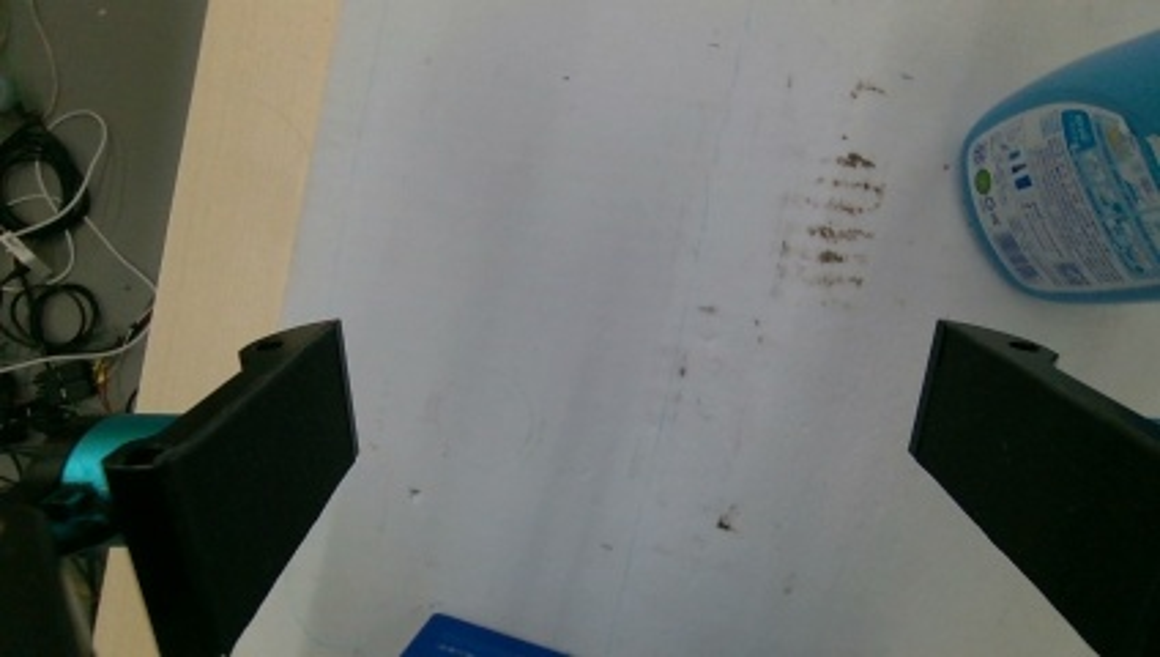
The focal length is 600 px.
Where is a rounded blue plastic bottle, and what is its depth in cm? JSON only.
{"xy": [1060, 171], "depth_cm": 20.6}
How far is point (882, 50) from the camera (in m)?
0.271
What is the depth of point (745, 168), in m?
0.280
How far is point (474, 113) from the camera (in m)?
0.296
